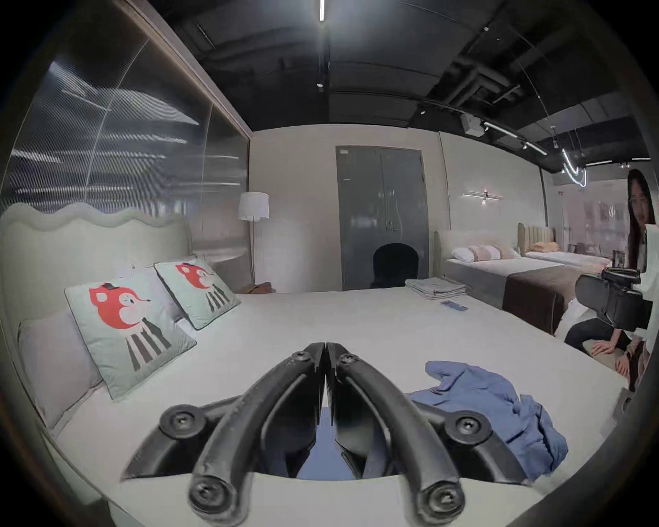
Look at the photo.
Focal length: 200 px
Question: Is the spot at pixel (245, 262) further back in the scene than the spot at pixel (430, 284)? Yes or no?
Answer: Yes.

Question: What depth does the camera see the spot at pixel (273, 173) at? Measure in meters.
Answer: About 2.71 metres.

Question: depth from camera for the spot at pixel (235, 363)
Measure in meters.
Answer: About 0.52 metres.

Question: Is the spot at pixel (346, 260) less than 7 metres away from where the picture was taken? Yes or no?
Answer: Yes.

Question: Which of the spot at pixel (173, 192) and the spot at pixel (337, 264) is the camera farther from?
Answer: The spot at pixel (337, 264).

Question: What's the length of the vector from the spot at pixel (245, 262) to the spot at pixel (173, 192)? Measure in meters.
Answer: About 1.53 metres.

